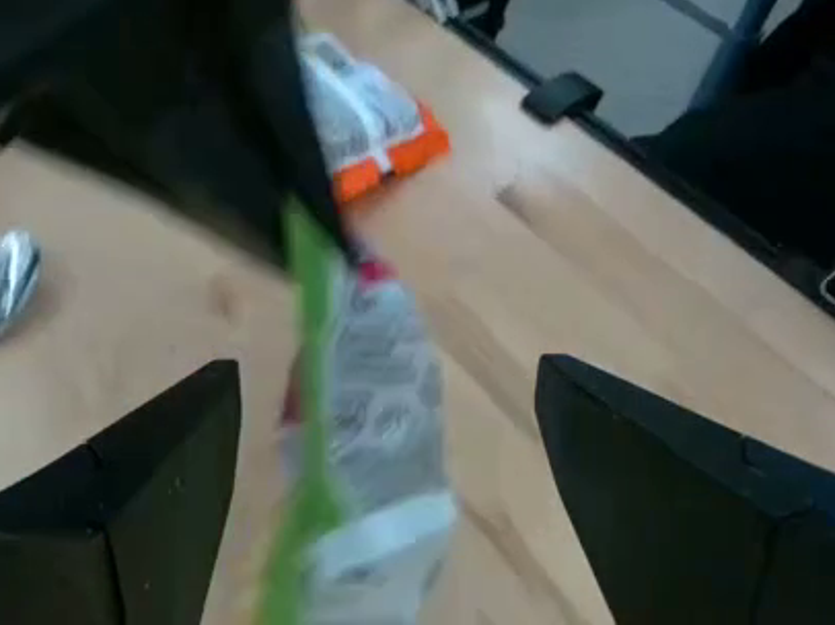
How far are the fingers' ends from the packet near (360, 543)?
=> 4.7 centimetres
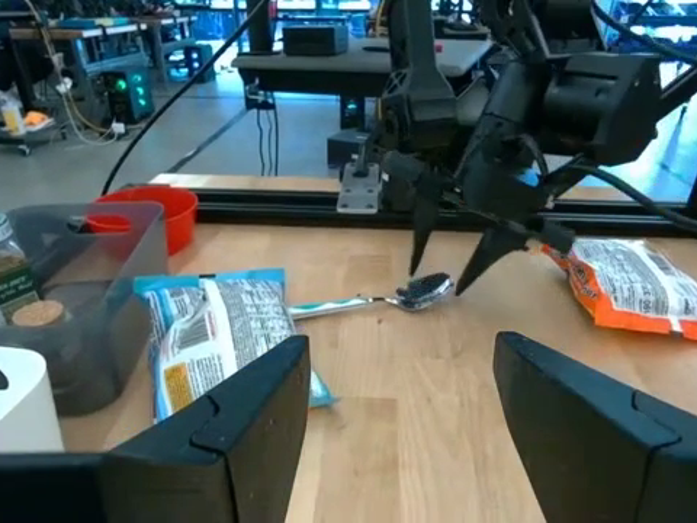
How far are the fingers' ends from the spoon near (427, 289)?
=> 32.6 centimetres
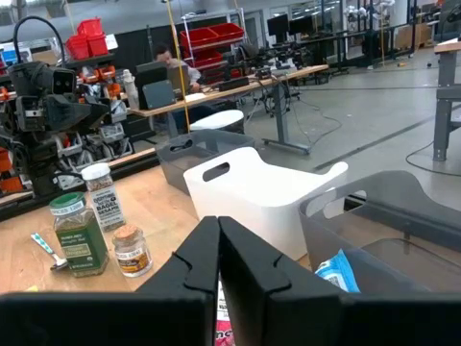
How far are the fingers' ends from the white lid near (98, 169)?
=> 38.6 centimetres
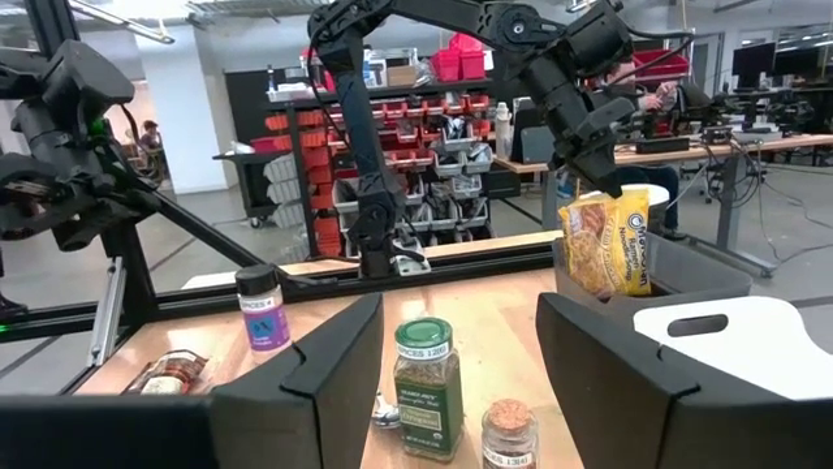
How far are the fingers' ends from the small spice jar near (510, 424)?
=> 22.0 centimetres
